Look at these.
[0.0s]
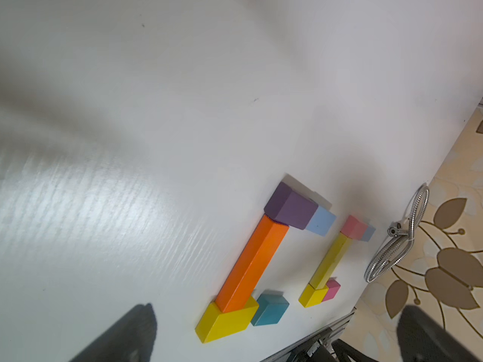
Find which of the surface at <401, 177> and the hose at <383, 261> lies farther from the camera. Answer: the hose at <383, 261>
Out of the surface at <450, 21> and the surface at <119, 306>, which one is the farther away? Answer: the surface at <450, 21>
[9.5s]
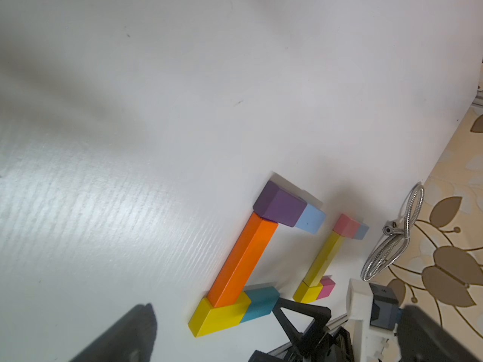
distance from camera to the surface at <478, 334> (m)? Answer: 0.574 m
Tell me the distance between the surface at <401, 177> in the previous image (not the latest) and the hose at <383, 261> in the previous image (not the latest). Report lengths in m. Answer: 0.236 m
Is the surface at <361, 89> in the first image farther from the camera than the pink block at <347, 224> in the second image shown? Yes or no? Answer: no
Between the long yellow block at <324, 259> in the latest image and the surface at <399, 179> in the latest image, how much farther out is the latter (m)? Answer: 0.116 m
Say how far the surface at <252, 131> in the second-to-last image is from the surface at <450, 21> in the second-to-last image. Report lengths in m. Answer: 0.323 m
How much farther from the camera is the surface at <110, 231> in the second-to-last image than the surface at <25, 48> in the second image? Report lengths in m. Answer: 0.039 m
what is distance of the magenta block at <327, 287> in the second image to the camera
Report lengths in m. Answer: 0.437 m
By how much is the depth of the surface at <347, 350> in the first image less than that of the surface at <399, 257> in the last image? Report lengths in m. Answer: 0.429 m
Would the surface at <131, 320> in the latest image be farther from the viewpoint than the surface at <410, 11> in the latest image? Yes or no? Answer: no
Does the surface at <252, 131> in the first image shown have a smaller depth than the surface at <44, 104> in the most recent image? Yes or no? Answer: no
